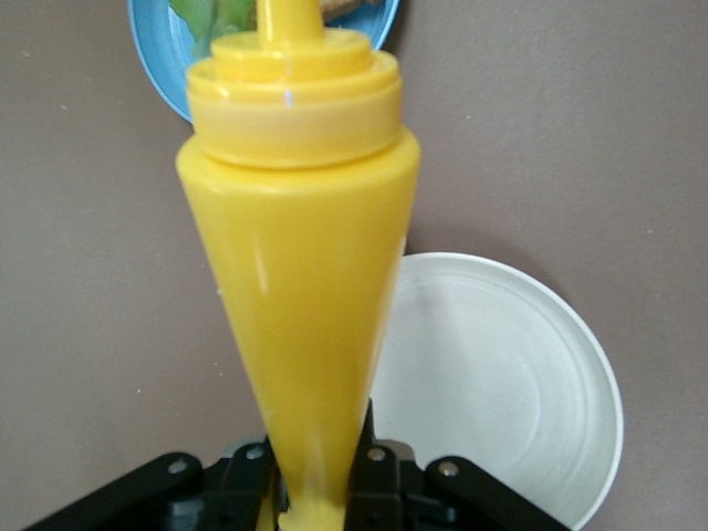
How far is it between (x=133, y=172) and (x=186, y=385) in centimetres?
18.2

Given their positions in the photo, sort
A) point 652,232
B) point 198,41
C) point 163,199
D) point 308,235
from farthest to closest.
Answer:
point 163,199
point 198,41
point 652,232
point 308,235

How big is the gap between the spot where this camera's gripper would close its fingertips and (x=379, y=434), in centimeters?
14.4

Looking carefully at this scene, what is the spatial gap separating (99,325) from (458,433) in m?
0.318

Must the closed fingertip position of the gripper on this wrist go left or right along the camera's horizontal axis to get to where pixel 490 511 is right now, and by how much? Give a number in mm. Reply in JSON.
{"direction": "right", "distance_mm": 40}

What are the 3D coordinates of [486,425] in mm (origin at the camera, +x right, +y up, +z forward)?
(83, -101, 272)

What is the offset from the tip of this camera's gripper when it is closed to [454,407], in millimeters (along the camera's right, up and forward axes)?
(74, -32, 114)

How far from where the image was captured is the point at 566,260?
25.5cm

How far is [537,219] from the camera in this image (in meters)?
0.258

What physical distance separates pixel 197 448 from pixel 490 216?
0.975 ft

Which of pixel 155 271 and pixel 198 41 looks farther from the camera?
pixel 155 271

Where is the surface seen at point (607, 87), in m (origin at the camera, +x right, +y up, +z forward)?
(0.143, 0.102, 0.241)

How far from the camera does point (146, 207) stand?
351mm

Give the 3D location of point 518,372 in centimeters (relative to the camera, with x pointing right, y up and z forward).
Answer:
(9.9, -6.5, 26.2)

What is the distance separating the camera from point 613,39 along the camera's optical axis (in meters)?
0.238

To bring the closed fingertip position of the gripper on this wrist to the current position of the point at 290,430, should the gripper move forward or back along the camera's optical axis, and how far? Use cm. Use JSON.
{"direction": "back", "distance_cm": 6.5}

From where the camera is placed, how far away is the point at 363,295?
0.081 meters

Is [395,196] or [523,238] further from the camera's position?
[523,238]

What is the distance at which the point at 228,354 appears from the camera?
33.8 cm

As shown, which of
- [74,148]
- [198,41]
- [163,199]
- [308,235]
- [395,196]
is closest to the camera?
[308,235]

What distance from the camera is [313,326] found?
0.078 m

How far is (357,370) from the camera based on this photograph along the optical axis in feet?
0.300

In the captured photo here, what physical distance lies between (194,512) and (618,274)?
24.6 centimetres

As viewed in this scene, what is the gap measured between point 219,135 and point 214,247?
1.9 centimetres

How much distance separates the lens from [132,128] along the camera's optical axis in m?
0.349

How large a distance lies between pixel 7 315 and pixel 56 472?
16.0 cm
